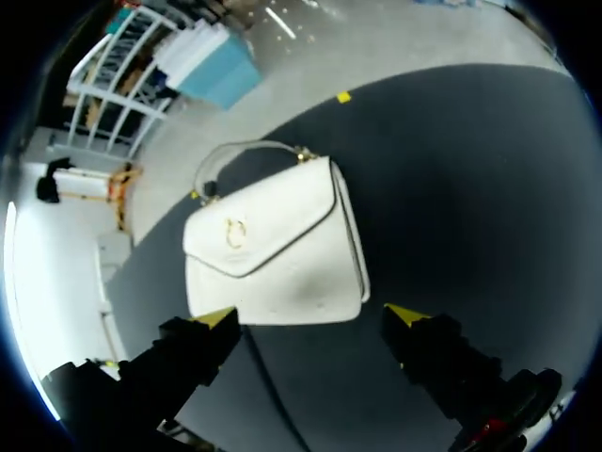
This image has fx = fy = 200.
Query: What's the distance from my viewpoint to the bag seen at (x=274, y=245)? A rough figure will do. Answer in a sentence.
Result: The depth is 16 centimetres.
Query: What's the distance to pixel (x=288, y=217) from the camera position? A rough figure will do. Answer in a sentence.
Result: I'd say 16 centimetres.
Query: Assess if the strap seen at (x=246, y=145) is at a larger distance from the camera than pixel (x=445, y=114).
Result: yes
